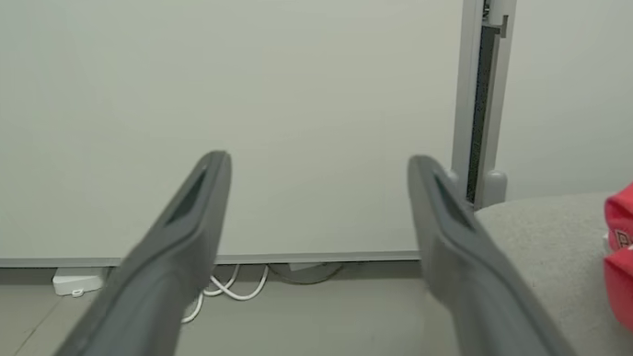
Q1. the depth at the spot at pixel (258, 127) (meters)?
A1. 0.741 m.

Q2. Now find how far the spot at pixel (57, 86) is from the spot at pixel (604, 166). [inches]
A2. 36.3 in.

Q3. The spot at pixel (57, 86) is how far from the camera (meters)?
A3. 0.718 m.

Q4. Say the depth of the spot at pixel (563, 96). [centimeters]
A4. 69.8 cm.

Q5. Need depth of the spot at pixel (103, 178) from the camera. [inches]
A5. 31.3 in.

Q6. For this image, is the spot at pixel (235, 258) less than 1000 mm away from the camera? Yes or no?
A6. Yes.

